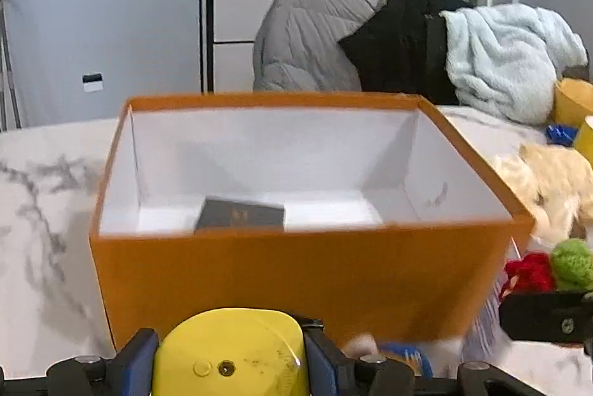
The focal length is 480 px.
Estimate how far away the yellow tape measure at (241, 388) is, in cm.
12.5
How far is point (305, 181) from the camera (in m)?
0.438
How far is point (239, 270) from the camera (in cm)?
25.9
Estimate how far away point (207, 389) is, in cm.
11.8
